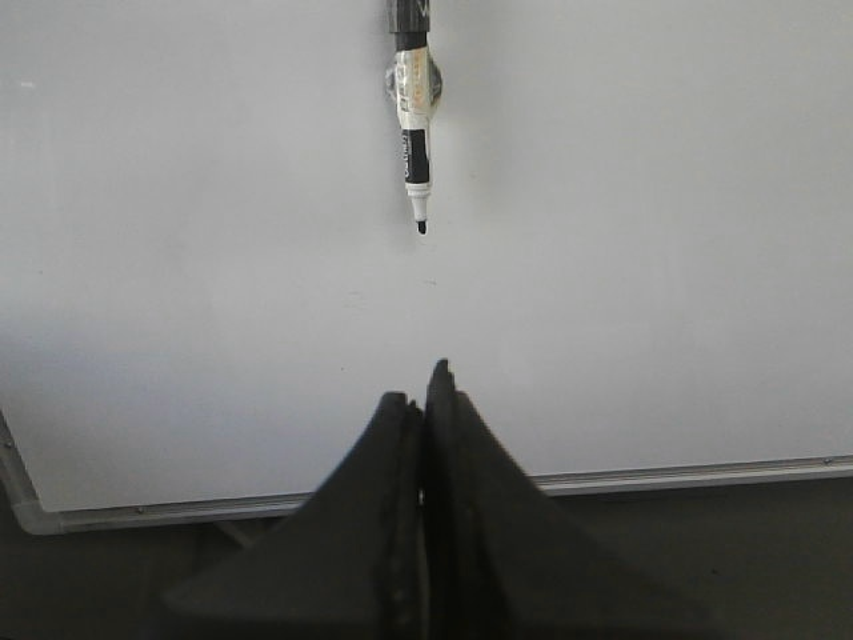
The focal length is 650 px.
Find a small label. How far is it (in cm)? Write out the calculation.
Pixel: (416, 160)
Edge pixels: (413, 130), (418, 183)
Size in pixels = sqrt((418 - 413)^2 + (183 - 130)^2) = 53 px
Actual size ≈ 2.7 cm
Distance from the camera = focal length * actual size / size in pixels = 650 * 2.7 / 53 = 33.1 cm
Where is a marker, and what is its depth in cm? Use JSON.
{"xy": [413, 74], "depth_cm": 32.4}
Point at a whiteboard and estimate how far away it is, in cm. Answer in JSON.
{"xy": [629, 276], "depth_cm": 40.0}
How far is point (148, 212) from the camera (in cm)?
38.0
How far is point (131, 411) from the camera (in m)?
0.440
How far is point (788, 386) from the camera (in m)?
0.433
